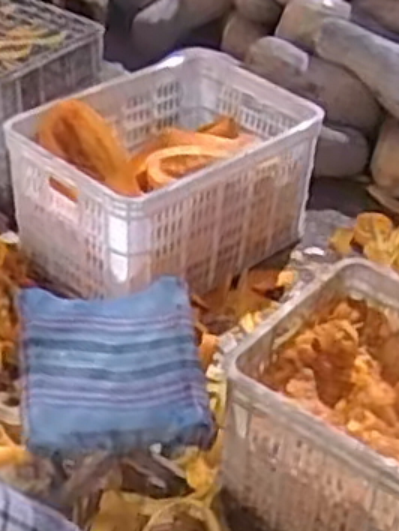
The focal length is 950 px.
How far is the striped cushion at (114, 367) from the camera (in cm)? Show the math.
Edges: (21, 373), (204, 373)
Physical span ≈ 25.2 cm
Span in pixels = 204 − 21 = 183 px
Distance from the camera = focal length × physical span / span in pixels = 950 × 25.2 / 183 = 130.8 cm
